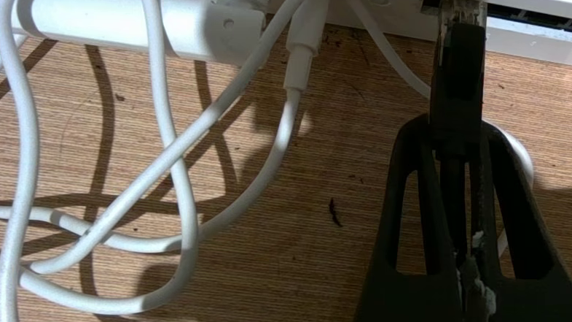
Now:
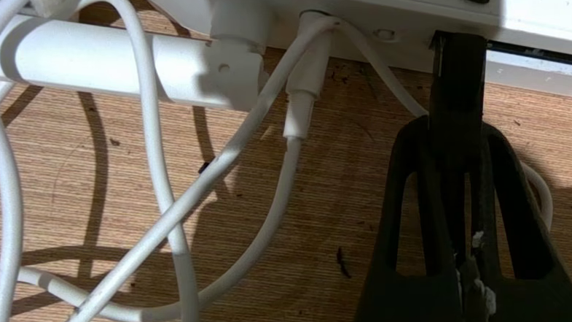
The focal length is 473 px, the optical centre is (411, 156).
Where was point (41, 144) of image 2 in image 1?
[49, 98]
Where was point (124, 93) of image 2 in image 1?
[134, 46]
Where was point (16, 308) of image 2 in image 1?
[26, 249]
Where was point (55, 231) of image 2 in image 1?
[62, 179]
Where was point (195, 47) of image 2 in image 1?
[201, 3]
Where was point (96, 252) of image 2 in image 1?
[101, 199]
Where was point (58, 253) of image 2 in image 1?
[65, 199]
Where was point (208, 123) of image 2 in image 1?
[209, 81]
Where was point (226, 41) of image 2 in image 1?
out of view
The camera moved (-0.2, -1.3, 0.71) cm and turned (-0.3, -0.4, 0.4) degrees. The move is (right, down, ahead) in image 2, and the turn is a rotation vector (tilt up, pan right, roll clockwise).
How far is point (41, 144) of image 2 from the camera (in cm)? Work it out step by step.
Same point in image 1: (49, 98)
Lens distortion: too large to triangulate
Depth by eye ≈ 12.2 cm
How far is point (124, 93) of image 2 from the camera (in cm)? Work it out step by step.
Same point in image 1: (134, 46)
Lens distortion: small
Corrected for the turn = (134, 46) rotated by (0.3, 0.4, -0.4) degrees = (137, 46)
Shift in y = 46 − 93 = -47 px
Pixels from centre = 46 − 156 = -110 px
Depth = (focal length × move down − pixels from centre × move ahead) / shift = (473 × (-1.3) − (-110) × 0.71) / (-47) = (-614.9 − (-78.1)) / (-47) = -536.8 / (-47) = 11.4 cm
